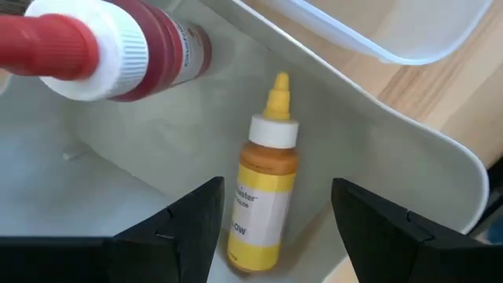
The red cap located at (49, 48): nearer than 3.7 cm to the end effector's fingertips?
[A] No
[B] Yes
A
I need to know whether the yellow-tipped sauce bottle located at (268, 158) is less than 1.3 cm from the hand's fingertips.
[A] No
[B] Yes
A
